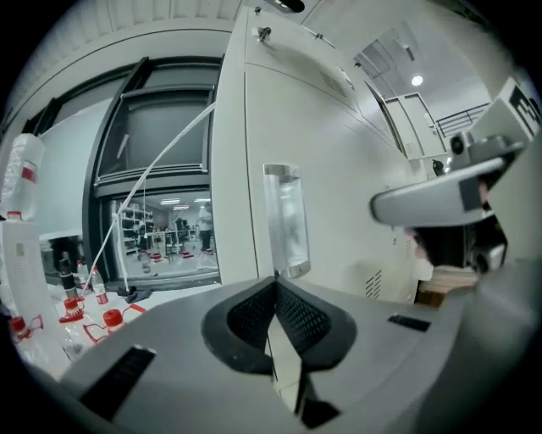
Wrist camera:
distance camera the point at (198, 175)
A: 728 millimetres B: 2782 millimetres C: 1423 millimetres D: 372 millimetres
A
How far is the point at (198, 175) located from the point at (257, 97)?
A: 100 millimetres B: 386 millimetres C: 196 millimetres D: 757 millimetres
D
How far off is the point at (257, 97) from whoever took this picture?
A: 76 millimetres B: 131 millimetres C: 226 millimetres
B
